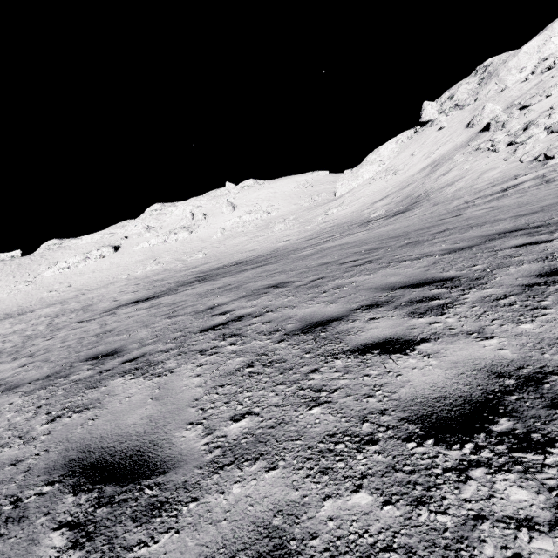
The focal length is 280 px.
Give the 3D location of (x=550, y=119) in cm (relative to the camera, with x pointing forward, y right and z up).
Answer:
(2028, 1974, 1163)

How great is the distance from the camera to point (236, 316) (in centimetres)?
533

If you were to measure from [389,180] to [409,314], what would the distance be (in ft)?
128

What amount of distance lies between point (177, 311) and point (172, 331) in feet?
8.53

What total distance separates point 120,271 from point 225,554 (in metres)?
52.2

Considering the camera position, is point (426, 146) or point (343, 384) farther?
point (426, 146)

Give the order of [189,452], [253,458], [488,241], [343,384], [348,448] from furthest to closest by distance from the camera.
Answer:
[488,241] > [343,384] > [189,452] > [253,458] > [348,448]

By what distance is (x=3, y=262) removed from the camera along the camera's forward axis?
5678 centimetres

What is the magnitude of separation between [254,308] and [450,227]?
7.93 m

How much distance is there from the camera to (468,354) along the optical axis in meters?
2.14

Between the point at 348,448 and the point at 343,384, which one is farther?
the point at 343,384

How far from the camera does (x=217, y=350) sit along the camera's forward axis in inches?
148

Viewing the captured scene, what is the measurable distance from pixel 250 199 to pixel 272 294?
56899 millimetres

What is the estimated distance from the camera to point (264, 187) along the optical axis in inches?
2510

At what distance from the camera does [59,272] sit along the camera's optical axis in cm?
5094

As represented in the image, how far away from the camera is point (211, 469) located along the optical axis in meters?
1.71

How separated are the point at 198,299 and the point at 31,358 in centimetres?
503

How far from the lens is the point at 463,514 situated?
1.10 m

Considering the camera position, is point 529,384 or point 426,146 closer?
point 529,384

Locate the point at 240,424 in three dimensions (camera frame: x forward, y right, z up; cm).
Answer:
(208, -29, -108)

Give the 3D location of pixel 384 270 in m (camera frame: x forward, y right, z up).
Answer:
(5.63, 2.12, 0.17)

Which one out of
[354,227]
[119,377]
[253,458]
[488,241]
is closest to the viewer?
[253,458]

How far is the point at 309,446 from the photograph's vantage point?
168 centimetres
